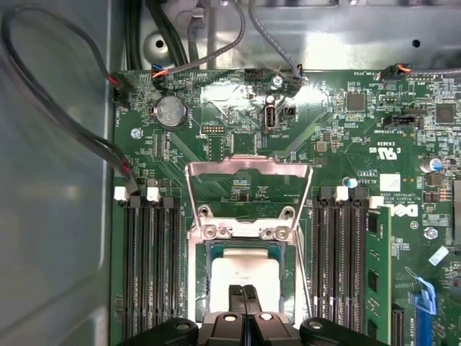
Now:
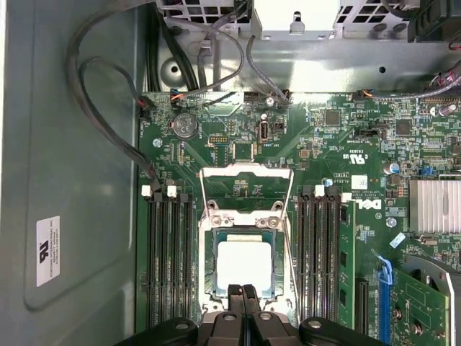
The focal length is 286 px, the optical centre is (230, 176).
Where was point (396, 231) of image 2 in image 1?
[437, 245]
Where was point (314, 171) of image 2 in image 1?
[333, 169]
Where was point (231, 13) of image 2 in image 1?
out of view
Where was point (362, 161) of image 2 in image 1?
[394, 156]
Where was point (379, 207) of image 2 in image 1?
[415, 214]
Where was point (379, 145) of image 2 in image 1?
[415, 137]
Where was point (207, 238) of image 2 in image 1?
[198, 252]
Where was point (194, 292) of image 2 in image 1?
hidden
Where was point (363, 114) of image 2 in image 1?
[394, 97]
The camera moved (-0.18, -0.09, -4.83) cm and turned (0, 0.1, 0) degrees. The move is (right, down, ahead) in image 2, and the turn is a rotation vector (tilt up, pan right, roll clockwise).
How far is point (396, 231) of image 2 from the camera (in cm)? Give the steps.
Match in image 1: (437, 245)
Lens distortion: small
Without the rotation = (437, 245) rotated by (0, -0.1, 0) degrees = (436, 245)
Parallax in x = 436 − 396 = 40 px
Pixels from centre = 436 − 230 = 206 px
Depth = (focal length × move right − pixels from centre × move ahead) / parallax = (286 × (-0.18) − 206 × (-4.83)) / 40 = (-51.48 − (-994.98)) / 40 = 943.5 / 40 = 23.6 cm
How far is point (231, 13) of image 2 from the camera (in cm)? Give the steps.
Match in image 1: out of view, so can't triangulate
Depth by eye ≈ 22.8 cm
